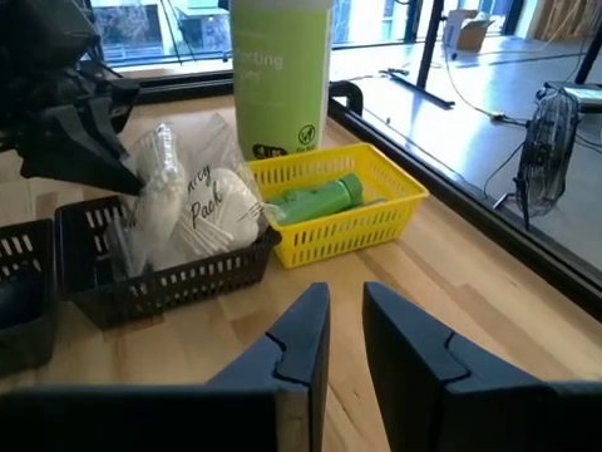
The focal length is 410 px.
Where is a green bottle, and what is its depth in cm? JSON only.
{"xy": [281, 29], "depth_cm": 37.8}
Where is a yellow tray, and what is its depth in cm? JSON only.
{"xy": [317, 239], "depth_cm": 34.8}
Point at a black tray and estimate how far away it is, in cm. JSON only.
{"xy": [122, 301], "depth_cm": 28.3}
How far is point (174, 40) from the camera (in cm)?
324.1
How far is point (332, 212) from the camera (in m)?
0.377
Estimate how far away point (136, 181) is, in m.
0.308
